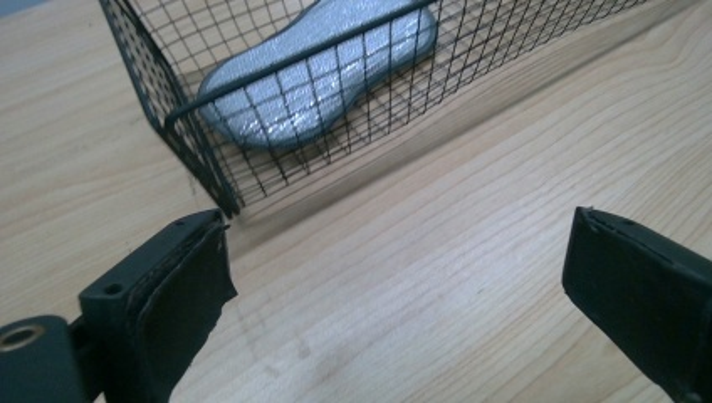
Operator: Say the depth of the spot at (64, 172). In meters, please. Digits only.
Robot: 0.242
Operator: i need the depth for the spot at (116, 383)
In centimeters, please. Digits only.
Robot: 5.9
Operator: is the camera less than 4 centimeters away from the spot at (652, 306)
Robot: No.
